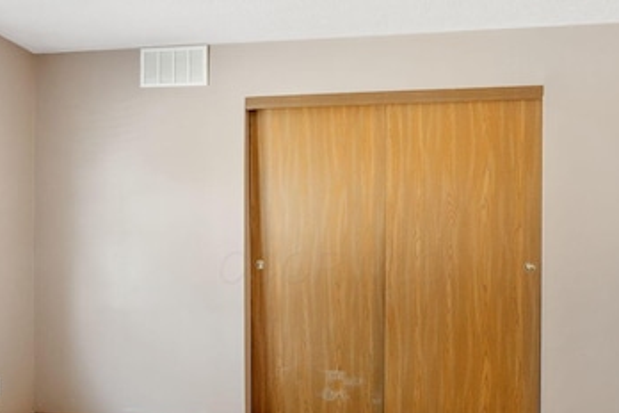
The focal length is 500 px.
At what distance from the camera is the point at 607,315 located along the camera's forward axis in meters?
2.73

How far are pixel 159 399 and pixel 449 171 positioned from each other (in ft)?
7.66

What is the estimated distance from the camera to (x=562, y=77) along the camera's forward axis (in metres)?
2.92

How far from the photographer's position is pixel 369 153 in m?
3.19

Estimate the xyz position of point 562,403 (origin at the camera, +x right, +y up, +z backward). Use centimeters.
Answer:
(148, -115, -272)

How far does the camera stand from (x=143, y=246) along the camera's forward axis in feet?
10.7

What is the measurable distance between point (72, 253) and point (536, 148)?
9.86ft

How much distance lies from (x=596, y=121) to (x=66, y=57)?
3323 mm

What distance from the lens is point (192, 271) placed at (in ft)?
10.5

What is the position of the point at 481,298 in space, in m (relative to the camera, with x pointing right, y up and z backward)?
(1.03, -0.56, -2.90)

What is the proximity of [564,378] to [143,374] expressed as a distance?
2614 mm

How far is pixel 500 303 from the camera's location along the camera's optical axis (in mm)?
2886

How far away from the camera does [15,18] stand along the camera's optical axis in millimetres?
3001

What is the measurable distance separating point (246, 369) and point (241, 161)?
4.32ft

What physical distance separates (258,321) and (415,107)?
167cm

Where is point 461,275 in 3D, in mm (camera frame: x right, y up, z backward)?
(918, -421, -2933)

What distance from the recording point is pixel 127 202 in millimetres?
3316

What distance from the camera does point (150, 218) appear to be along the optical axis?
10.8 ft
